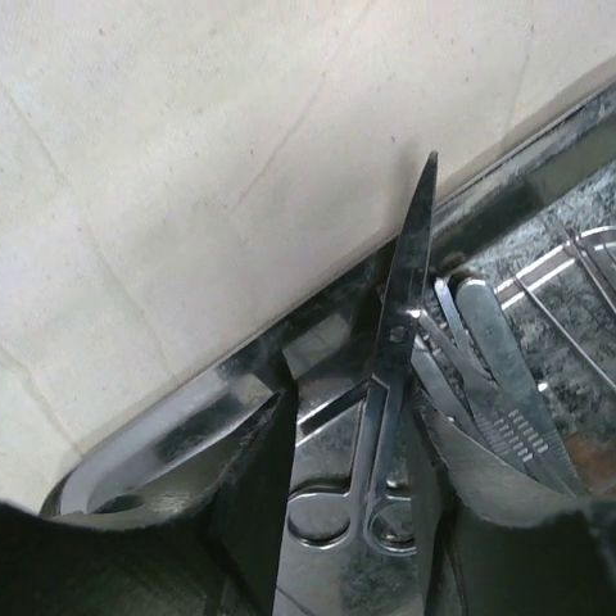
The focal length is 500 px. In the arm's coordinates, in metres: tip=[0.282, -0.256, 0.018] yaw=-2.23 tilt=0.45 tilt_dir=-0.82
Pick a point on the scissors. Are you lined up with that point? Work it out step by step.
Scissors: pixel (366, 497)
Where the gripper would land: (351, 392)
Error right in the image ≈ 0.004 m
Error up in the image ≈ -0.041 m
Image right, in the arm's axes = (cos(yaw), sin(yaw)) = (cos(-2.23), sin(-2.23)) = (-0.612, -0.790)
Image up, in the arm's axes = (-sin(yaw), cos(yaw)) = (0.790, -0.612)
Move = error right * image right + error up * image up = 0.004 * (-0.612, -0.790) + (-0.041) * (0.790, -0.612) = (-0.035, 0.022) m
New position = tip + move = (0.282, -0.256) + (-0.035, 0.022) = (0.247, -0.234) m
Distance to move = sqrt((-0.035)^2 + 0.022^2) = 0.041 m
Lined up (within 0.02 m)? 0.041 >= 0.02, so no
